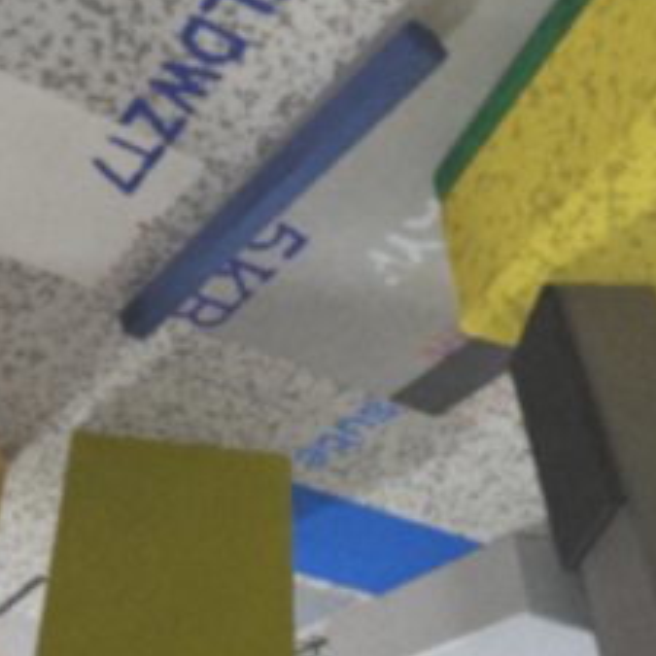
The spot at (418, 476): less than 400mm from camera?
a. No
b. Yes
b
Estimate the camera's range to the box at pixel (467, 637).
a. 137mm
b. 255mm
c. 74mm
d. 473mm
b
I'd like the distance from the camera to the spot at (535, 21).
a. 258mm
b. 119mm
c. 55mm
b
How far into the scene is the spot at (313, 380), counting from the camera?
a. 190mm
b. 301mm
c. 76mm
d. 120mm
a
